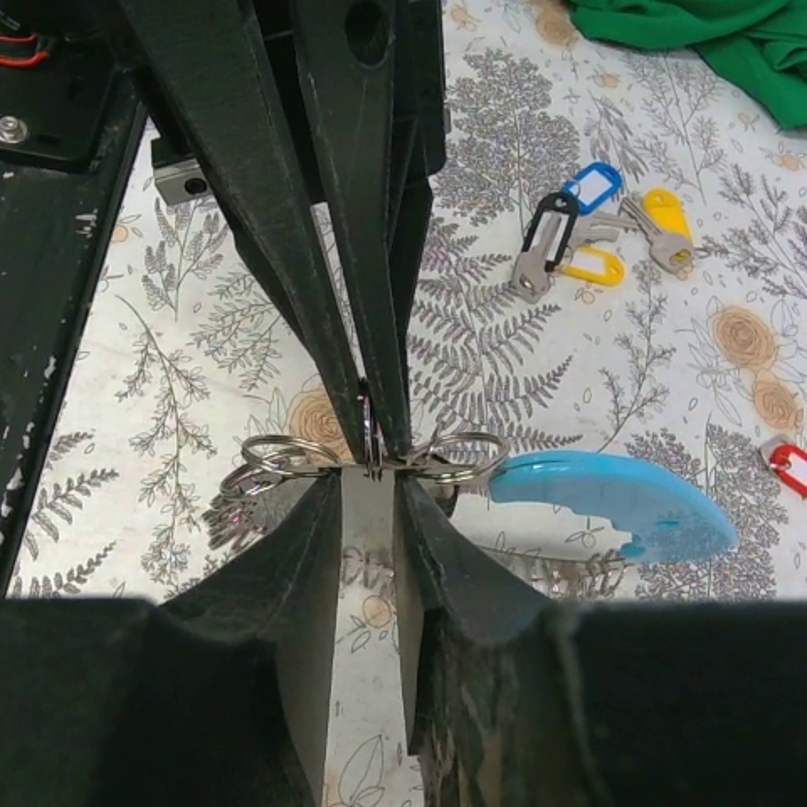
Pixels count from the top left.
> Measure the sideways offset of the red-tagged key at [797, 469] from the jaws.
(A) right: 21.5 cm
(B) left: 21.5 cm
(A)
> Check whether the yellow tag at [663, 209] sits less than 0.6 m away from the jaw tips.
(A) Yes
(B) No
(A)
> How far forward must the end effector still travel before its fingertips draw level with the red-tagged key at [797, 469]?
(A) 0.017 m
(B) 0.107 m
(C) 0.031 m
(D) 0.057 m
(B)
